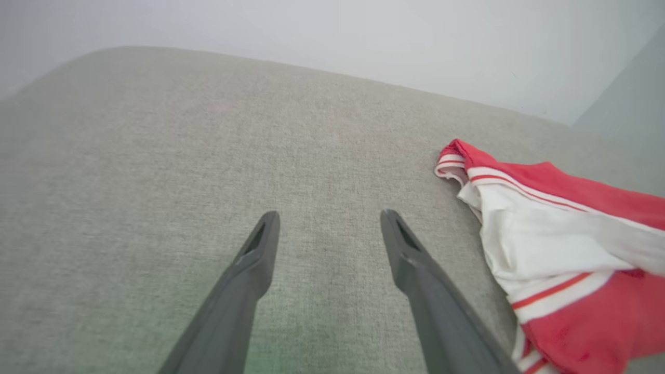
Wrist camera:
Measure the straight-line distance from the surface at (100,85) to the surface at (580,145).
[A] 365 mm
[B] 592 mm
[B]
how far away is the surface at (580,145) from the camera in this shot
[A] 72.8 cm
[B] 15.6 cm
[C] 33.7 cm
[C]
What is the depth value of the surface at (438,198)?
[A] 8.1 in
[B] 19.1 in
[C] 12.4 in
[A]
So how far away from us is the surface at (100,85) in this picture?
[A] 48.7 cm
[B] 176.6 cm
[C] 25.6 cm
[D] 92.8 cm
[C]
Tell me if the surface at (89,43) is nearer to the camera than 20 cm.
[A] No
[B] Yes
[A]
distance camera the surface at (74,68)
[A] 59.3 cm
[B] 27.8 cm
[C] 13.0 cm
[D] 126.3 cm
[B]
